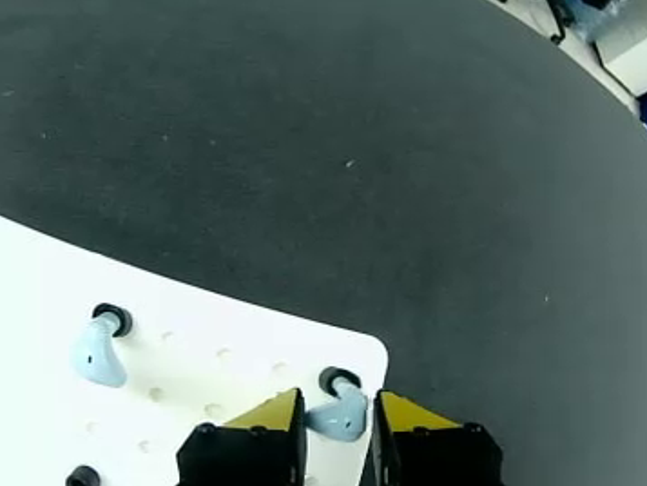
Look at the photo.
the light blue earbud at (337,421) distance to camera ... 9.2 centimeters
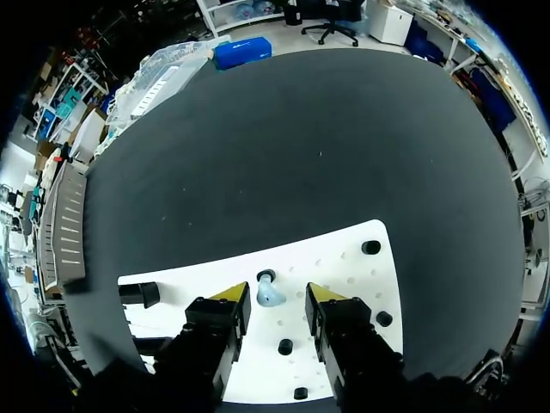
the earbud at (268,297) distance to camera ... 9.8 centimeters
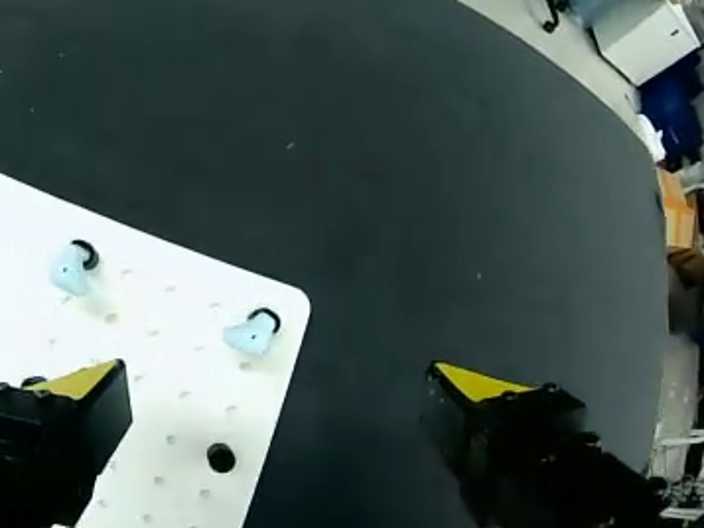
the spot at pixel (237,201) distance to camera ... 18.8 centimeters
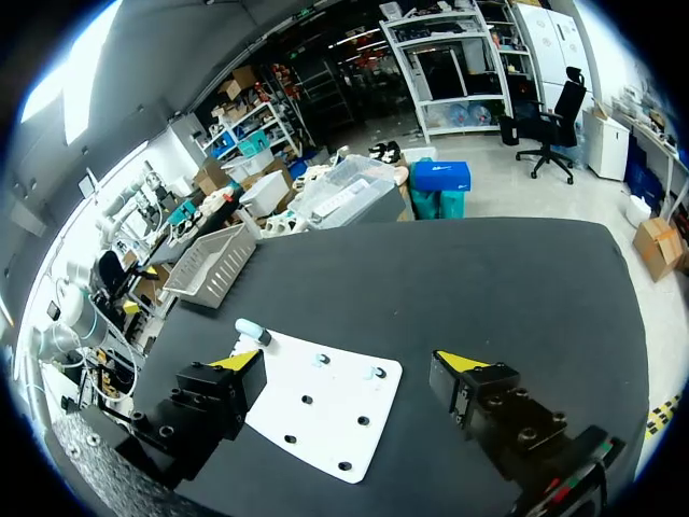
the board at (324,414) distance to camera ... 23.5 centimeters
